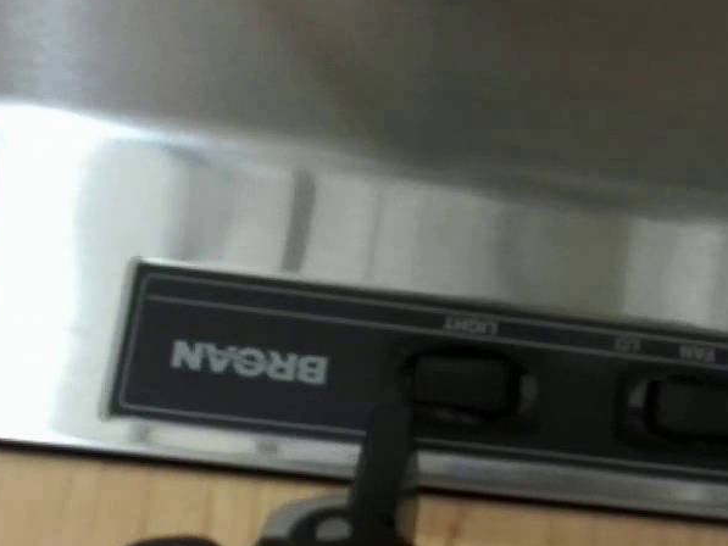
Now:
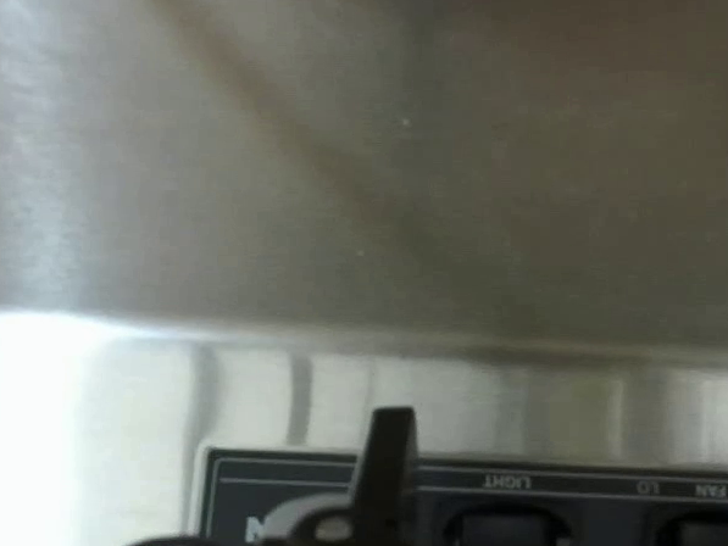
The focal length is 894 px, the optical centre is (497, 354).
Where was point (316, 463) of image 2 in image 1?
[255, 288]
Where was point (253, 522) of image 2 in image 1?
[181, 346]
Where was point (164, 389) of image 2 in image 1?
[91, 192]
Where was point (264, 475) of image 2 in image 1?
[196, 296]
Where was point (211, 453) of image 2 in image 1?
[140, 268]
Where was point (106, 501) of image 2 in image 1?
[18, 310]
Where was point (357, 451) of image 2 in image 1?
[306, 278]
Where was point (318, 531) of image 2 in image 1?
on the gripper
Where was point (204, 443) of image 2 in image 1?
[133, 255]
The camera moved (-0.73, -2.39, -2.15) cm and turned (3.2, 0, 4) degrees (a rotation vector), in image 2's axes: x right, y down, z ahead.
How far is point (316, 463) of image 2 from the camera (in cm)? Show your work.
Match in image 1: (255, 288)
Lens distortion: small
With the camera's turn undone = (255, 288) rotated by (-3.2, 0, -4) degrees = (253, 355)
Shift in y = 355 - 463 = -108 px
Pixels from centre = 355 - 354 = 1 px
Depth = (focal length × move down - pixels from centre × move ahead) / shift = (894 × (-2.39) - 1 × (-2.15)) / (-108) = (-2136.66 - (-2.15)) / (-108) = -2134.51 / (-108) = 19.8 cm
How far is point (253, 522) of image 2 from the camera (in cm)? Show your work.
Match in image 1: (181, 346)
Lens distortion: small
With the camera's turn undone = (181, 346) rotated by (-3.2, 0, -4) degrees = (182, 418)
Shift in y = 418 - 522 = -104 px
Pixels from centre = 418 - 354 = 64 px
Depth = (focal length × move down - pixels from centre × move ahead) / shift = (894 × (-2.39) - 64 × (-2.15)) / (-104) = (-2136.66 - (-137.6)) / (-104) = -1999.06 / (-104) = 19.2 cm
